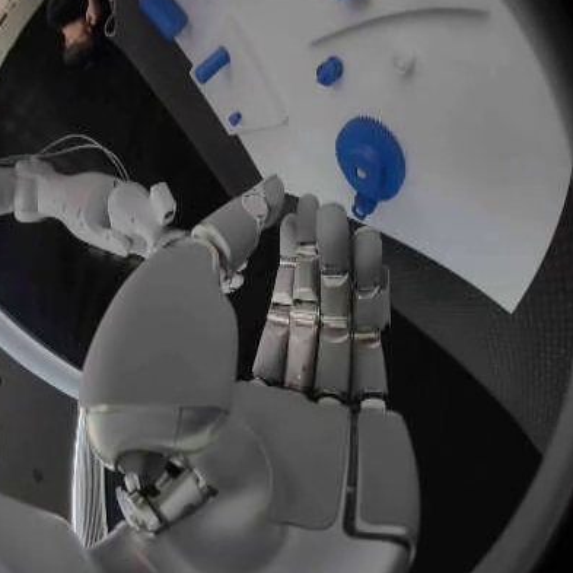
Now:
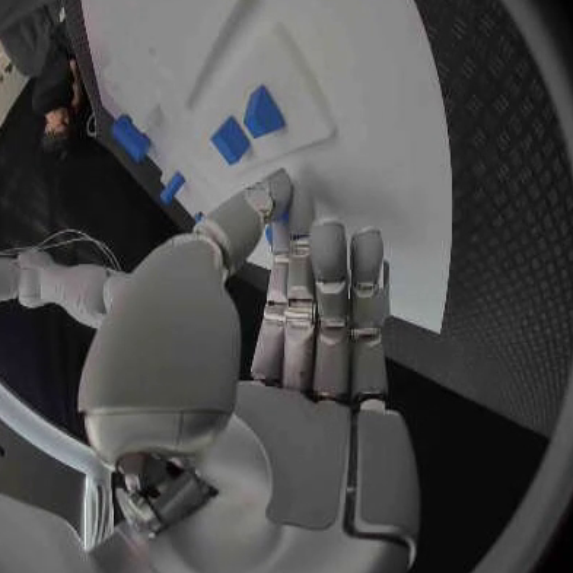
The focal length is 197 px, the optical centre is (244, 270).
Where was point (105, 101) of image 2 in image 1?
out of view
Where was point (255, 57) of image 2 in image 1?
out of view
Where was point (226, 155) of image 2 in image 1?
out of view
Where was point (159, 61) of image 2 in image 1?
out of view
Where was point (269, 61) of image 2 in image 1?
out of view
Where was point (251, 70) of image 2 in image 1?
out of view
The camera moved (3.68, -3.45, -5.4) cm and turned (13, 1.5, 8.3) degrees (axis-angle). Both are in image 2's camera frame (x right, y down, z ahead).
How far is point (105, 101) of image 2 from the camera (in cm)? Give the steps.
In image 1: out of view, so can't triangulate
Estimated depth ≈ 23.0 cm
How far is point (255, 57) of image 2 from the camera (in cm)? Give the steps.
In image 1: out of view, so can't triangulate
Estimated depth ≈ 7.5 cm
